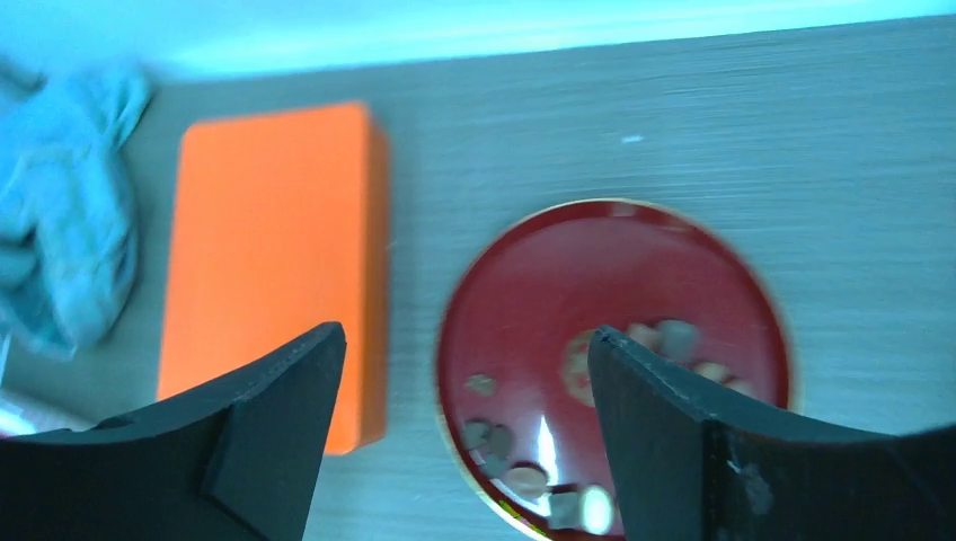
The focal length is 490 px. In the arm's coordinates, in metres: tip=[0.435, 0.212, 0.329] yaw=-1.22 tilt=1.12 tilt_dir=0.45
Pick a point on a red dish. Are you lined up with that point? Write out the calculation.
Red dish: pixel (605, 262)
Going straight down, the gripper lands at: (533, 374)
Gap right in the image ~ 0.072 m
Gap up in the image ~ 0.103 m
Image right, in the arm's axes = (cos(yaw), sin(yaw)) = (cos(-1.22), sin(-1.22)) = (0.344, -0.939)
Image up, in the arm's axes = (-sin(yaw), cos(yaw)) = (0.939, 0.344)
Move = gap right * image right + gap up * image up = 0.072 * (0.344, -0.939) + 0.103 * (0.939, 0.344) = (0.121, -0.032) m
Goal = tip + move = (0.435, 0.212) + (0.121, -0.032) = (0.556, 0.180) m
Length of the move = sqrt(0.121**2 + (-0.032)**2) = 0.125 m
Lined up (within 0.02 m)? 0.125 >= 0.02, so no
